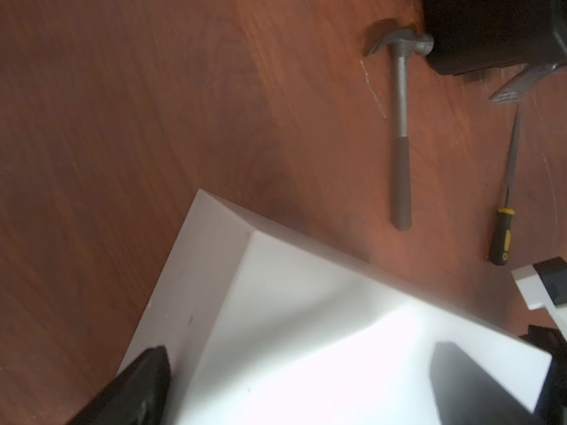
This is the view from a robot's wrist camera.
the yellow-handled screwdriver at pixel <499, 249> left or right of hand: right
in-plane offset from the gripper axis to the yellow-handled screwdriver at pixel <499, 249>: right by 223 mm and down by 137 mm
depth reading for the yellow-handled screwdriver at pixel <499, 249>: 348 mm
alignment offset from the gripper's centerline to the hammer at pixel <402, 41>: right by 86 mm and up by 68 mm
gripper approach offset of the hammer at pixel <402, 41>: 225 mm
